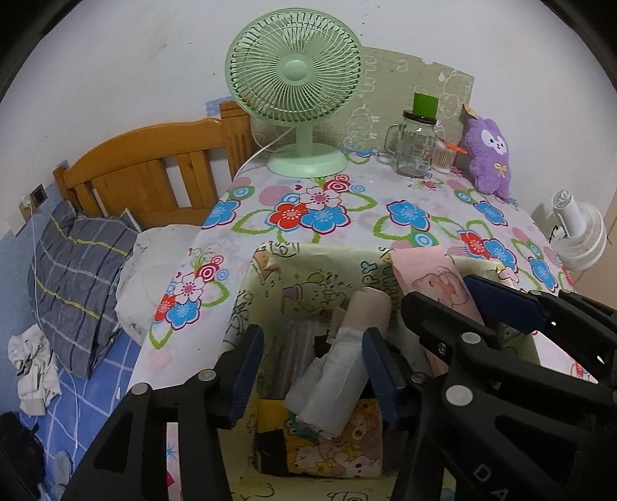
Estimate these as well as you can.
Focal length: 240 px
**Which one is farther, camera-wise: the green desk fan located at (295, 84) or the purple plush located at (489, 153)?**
The more distant is the purple plush.

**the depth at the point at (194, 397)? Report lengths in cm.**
6.2 cm.

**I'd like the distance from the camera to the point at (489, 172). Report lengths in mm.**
407 mm.

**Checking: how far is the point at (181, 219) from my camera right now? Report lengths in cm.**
About 70.0 cm.

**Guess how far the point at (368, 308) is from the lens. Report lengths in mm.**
The depth is 133 mm.

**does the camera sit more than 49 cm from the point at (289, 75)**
no

